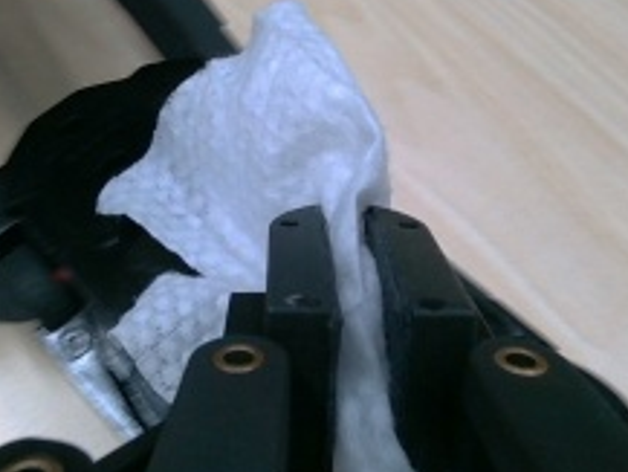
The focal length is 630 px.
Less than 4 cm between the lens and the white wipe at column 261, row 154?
No.

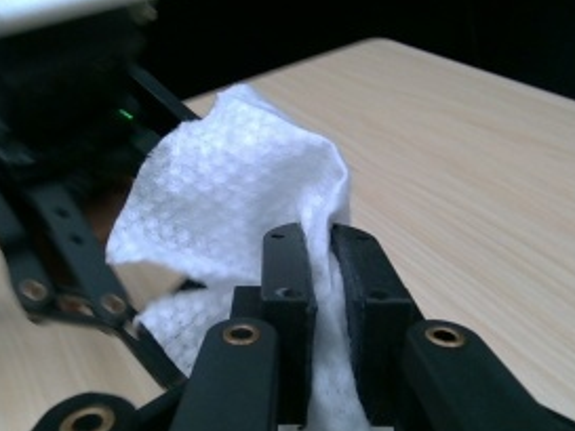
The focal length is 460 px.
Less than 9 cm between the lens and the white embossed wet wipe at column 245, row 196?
No.

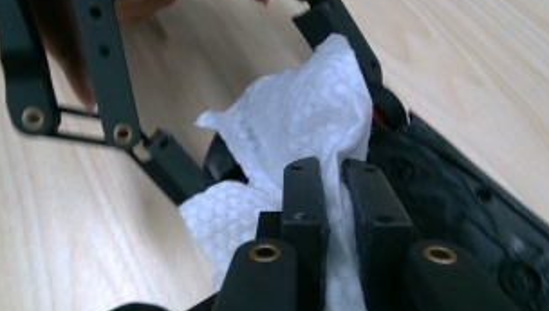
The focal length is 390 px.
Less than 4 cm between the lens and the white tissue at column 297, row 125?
No.

